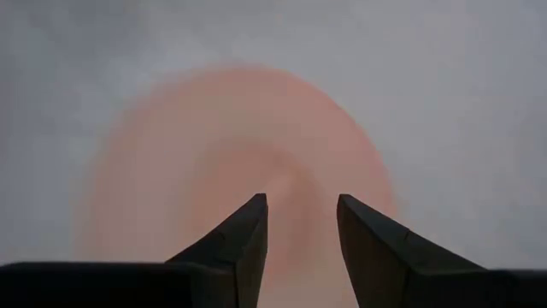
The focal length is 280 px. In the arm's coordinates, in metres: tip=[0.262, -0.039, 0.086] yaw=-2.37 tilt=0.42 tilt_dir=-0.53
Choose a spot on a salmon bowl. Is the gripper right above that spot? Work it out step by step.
Salmon bowl: pixel (239, 162)
Spot straight below the gripper: (304, 186)
Gap right in the picture ~ -0.049 m
Gap up in the picture ~ 0.017 m
Picture right, in the arm's axes = (cos(yaw), sin(yaw)) = (cos(-2.37), sin(-2.37)) = (-0.717, -0.697)
Picture up, in the arm's axes = (-sin(yaw), cos(yaw)) = (0.697, -0.717)
Move = gap right * picture right + gap up * picture up = -0.049 * (-0.717, -0.697) + 0.017 * (0.697, -0.717) = (0.047, 0.022) m
Target = tip + move = (0.262, -0.039) + (0.047, 0.022) = (0.309, -0.017) m
Distance to move = sqrt(0.047**2 + 0.022**2) = 0.052 m
Lined up (within 0.02 m)? 0.052 >= 0.02, so no
